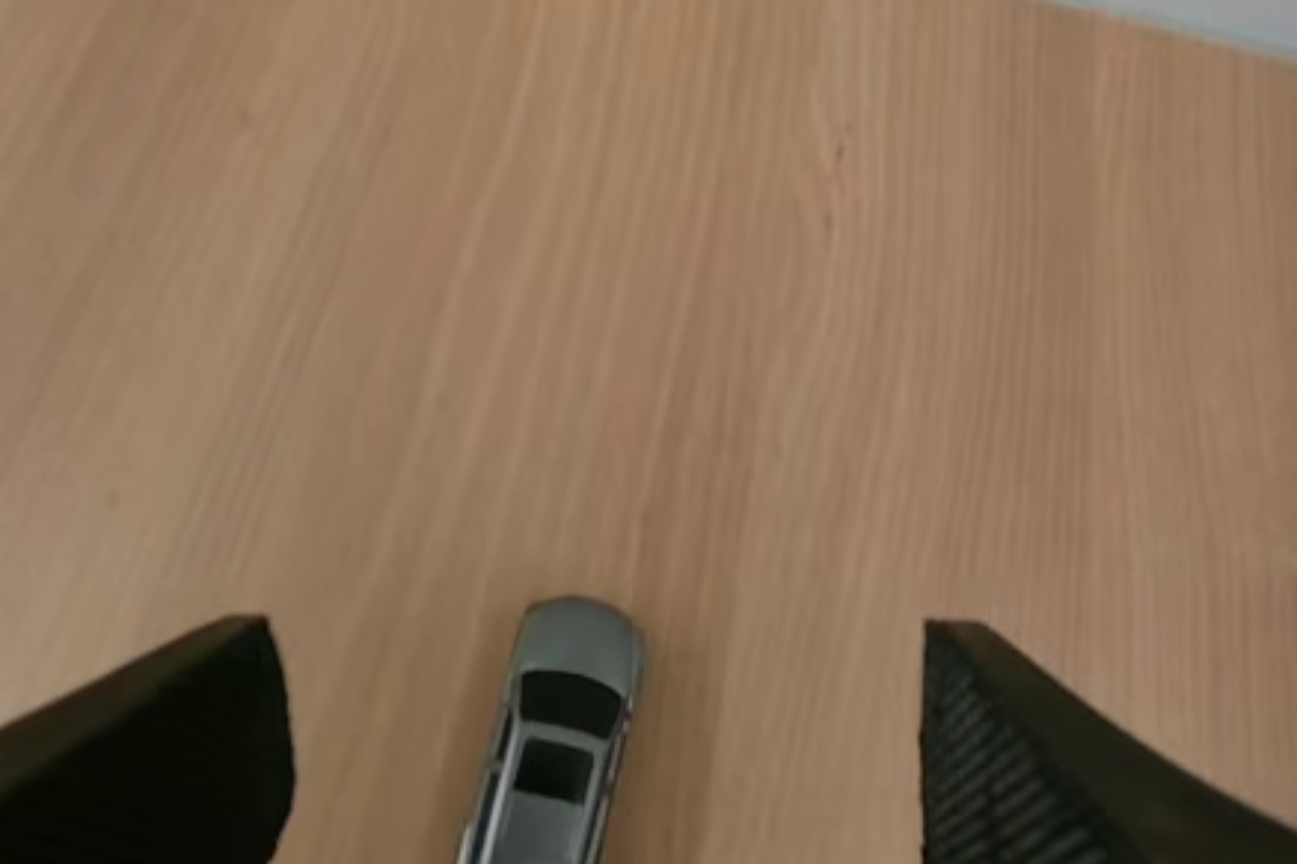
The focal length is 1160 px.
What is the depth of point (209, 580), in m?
0.238
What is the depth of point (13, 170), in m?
0.267
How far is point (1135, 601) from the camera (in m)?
0.272
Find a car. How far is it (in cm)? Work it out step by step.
Position in the image: (544, 794)
Endpoints: (483, 761), (613, 793)
Apparent size = sqrt((613 - 483)^2 + (793 - 761)^2) = 134 px
Actual size: about 2.5 cm
Depth = focal length * actual size / apparent size = 1160 * 2.5 / 134 = 21.6 cm
